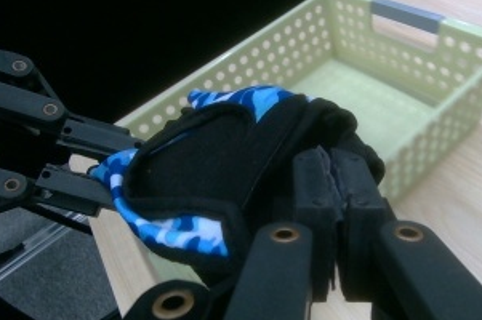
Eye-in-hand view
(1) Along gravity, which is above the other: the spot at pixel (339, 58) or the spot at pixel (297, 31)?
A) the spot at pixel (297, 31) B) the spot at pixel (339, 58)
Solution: A
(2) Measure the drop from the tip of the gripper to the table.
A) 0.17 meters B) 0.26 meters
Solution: A
